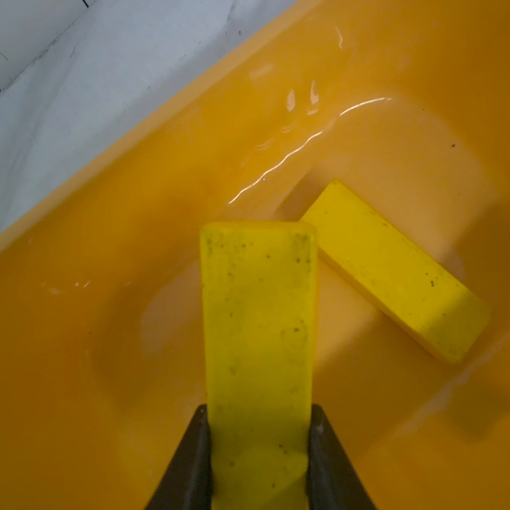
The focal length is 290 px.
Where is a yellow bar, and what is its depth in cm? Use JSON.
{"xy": [250, 463], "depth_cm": 7.2}
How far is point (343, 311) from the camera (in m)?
0.140
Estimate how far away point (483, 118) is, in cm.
13.5
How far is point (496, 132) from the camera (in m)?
0.135
